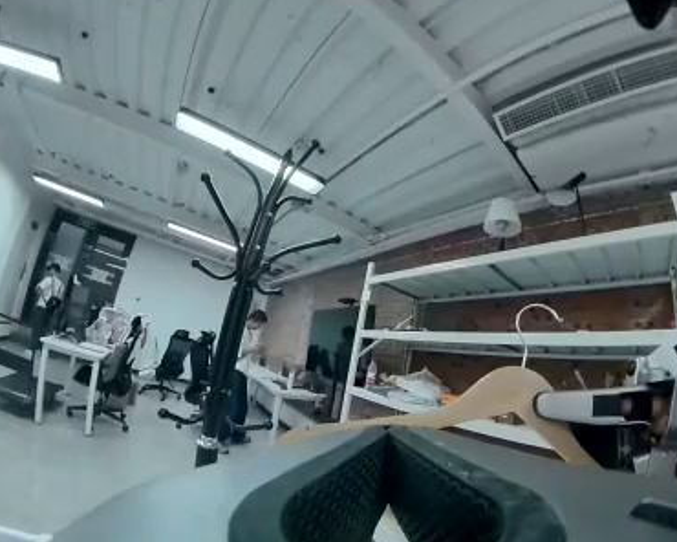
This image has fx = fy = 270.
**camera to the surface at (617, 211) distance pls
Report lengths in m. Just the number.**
1.24

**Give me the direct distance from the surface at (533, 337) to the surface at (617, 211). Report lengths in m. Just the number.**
1.15

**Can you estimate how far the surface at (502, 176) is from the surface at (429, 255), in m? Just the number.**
0.99

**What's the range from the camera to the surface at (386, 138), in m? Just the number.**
2.07

